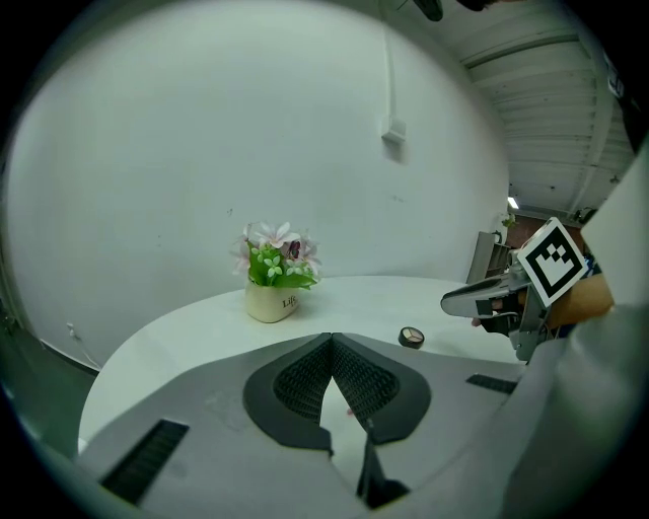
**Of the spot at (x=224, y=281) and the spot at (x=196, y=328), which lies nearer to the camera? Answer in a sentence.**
In this photo, of the spot at (x=224, y=281) and the spot at (x=196, y=328), the one closer to the camera is the spot at (x=196, y=328).

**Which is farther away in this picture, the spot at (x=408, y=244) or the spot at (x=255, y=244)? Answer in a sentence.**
Between the spot at (x=408, y=244) and the spot at (x=255, y=244), the greater distance from the camera belongs to the spot at (x=408, y=244).

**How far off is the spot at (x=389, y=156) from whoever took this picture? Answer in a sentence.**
The range from the camera to the spot at (x=389, y=156) is 48cm.

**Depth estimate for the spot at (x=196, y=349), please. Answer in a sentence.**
The spot at (x=196, y=349) sits 19cm from the camera.

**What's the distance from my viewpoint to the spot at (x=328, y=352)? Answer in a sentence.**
Measured from the camera, the spot at (x=328, y=352) is 10cm away.

